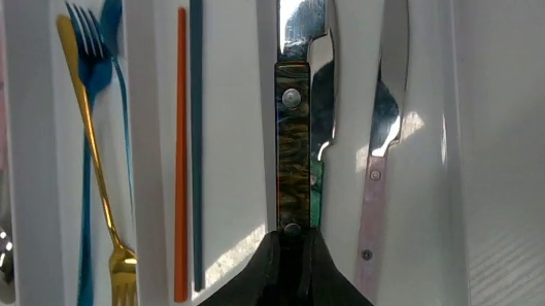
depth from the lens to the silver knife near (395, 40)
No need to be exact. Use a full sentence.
Measured from the camera, the silver knife near (395, 40) is 24 cm away.

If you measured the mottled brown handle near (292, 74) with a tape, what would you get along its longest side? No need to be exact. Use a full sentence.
The maximum extent of the mottled brown handle near (292, 74) is roughly 5 cm.

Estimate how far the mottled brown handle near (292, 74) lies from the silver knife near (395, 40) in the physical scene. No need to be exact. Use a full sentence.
The actual distance between the silver knife near (395, 40) and the mottled brown handle near (292, 74) is close to 13 cm.

